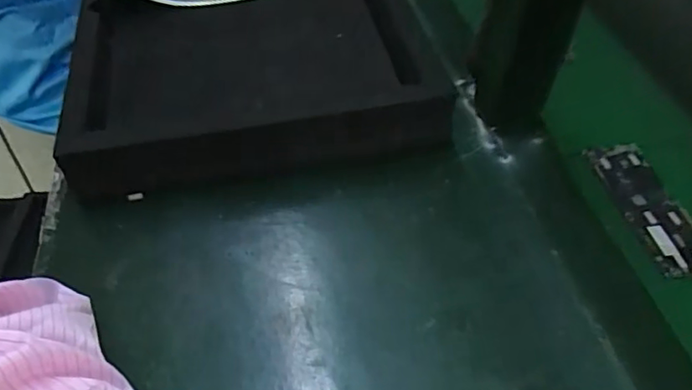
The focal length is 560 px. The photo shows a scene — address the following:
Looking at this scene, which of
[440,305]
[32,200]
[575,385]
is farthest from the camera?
[32,200]

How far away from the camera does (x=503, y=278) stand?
36.6 cm

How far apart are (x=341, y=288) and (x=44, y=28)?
2.106 ft

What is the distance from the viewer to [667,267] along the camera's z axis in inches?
14.85

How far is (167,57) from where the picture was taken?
0.508 metres

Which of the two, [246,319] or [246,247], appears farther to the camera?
[246,247]

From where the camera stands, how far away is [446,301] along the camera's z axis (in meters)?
0.360

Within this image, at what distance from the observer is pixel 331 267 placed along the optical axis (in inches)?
14.69

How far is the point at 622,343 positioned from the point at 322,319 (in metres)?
0.177

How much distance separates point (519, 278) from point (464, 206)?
0.068 meters

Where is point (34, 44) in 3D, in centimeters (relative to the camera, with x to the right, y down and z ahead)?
(-44.1, -21.3, 77.0)

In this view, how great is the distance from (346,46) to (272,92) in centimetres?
8.6

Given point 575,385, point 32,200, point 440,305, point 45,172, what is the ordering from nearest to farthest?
point 575,385
point 440,305
point 32,200
point 45,172

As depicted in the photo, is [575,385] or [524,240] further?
[524,240]

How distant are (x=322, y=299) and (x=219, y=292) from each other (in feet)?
0.224

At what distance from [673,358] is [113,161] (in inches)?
14.90

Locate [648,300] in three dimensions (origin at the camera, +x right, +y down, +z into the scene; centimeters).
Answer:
(18.1, 6.3, 34.4)

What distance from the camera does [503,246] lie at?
0.381 meters

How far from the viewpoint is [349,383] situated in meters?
0.321

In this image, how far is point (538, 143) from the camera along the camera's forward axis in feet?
1.446

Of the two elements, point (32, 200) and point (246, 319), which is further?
point (32, 200)

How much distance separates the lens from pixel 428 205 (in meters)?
0.413

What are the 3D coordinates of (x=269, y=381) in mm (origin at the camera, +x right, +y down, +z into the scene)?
(-45, 108, 319)
